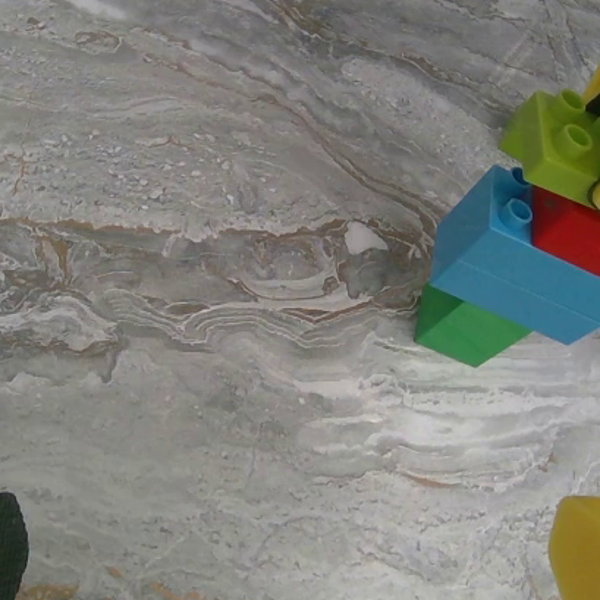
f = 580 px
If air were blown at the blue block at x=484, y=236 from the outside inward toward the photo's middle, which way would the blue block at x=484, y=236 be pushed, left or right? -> left
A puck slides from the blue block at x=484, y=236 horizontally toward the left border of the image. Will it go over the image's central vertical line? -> yes
